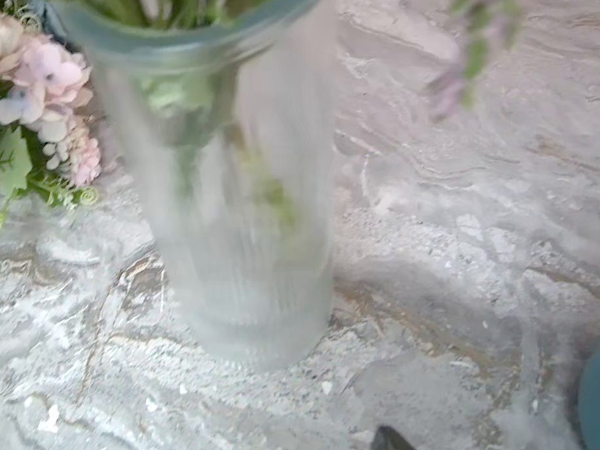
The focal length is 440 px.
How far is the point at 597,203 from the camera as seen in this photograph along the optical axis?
11.63 inches

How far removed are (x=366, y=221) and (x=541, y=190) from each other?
98 millimetres

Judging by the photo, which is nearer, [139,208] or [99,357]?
[99,357]

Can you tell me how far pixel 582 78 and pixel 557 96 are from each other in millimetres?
21

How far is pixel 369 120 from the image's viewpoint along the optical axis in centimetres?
32.6

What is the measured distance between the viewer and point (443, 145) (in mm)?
315

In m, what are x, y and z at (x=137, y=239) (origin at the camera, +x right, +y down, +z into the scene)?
(-0.111, 0.009, 0.280)

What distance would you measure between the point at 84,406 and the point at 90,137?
0.194 metres

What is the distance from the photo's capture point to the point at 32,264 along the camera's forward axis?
270 mm

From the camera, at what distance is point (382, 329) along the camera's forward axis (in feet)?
0.844

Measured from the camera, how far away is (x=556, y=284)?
0.272m

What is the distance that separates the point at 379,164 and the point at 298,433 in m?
0.164

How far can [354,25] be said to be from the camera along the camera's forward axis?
374 mm

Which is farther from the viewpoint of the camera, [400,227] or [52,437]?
[400,227]

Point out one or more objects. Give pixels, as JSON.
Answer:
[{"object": "clear ribbed glass vase", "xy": [234, 199]}]

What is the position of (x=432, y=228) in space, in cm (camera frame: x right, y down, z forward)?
(7.2, 0.1, 28.6)

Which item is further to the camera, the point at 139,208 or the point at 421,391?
the point at 139,208

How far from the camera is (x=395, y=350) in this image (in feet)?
0.829
